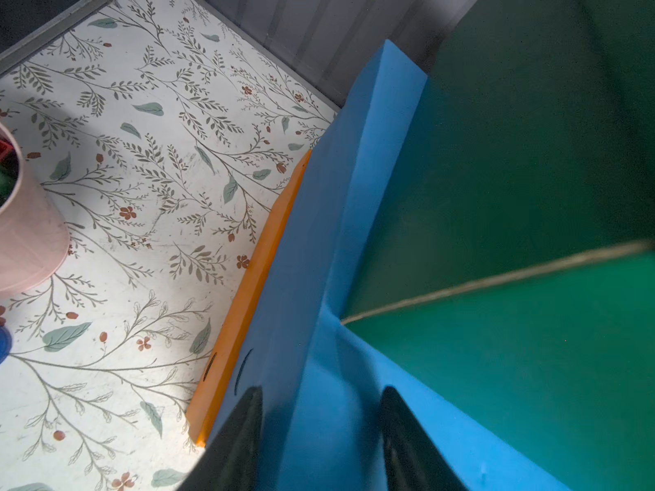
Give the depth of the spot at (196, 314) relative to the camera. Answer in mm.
287 millimetres
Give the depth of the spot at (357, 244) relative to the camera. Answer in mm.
107 millimetres
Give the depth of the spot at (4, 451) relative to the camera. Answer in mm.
193 millimetres
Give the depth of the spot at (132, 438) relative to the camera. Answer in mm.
231 millimetres
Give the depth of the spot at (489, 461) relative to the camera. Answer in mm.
104 millimetres
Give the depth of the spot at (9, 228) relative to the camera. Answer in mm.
161 millimetres
